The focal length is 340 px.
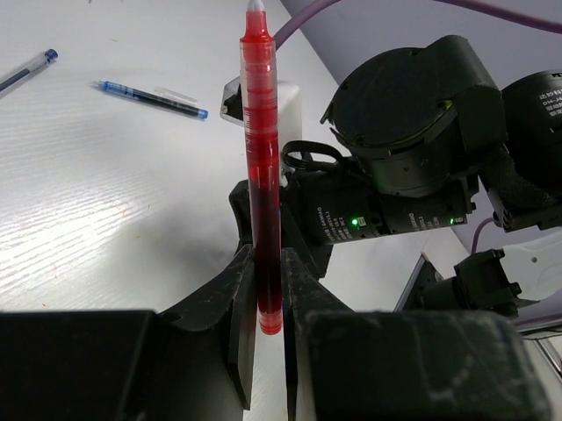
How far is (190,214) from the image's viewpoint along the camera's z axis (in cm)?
32.5

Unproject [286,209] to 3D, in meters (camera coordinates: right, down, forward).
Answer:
(0.002, -0.004, 0.228)

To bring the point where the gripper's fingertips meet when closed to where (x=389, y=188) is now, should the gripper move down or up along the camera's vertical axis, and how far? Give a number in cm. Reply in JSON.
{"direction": "up", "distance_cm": 3.1}

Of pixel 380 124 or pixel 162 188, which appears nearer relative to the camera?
pixel 380 124

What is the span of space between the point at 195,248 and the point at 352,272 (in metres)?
0.227

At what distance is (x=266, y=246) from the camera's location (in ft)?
0.386

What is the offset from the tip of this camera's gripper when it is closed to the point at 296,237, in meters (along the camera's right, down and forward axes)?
(0.015, -0.001, 0.085)

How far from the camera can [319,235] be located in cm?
24.6

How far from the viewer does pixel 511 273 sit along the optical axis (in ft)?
1.353

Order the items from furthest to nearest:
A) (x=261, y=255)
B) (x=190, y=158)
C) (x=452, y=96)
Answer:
(x=190, y=158), (x=452, y=96), (x=261, y=255)

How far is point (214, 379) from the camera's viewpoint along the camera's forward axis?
62 mm

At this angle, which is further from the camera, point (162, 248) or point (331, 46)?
point (331, 46)

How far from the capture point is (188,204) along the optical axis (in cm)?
32.9

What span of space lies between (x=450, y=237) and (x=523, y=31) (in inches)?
15.58

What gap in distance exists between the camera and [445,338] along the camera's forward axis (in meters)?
0.032

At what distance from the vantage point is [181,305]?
0.278 feet

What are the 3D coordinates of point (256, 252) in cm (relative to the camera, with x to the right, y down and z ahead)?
(-0.9, 1.3, 12.1)

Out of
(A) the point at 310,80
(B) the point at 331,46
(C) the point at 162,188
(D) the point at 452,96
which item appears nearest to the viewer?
(D) the point at 452,96

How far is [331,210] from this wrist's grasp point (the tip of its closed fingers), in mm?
93

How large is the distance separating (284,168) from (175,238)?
4.93 inches

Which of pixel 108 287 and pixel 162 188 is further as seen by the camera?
pixel 162 188

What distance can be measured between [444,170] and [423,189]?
0.047ft

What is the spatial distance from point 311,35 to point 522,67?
0.423 meters

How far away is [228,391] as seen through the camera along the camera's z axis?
76mm

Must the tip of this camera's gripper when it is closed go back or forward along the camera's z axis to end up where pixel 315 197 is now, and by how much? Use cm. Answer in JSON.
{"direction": "forward", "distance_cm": 8.8}

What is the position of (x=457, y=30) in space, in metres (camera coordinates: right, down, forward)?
(0.320, -0.341, 0.625)

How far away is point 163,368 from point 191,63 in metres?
0.447
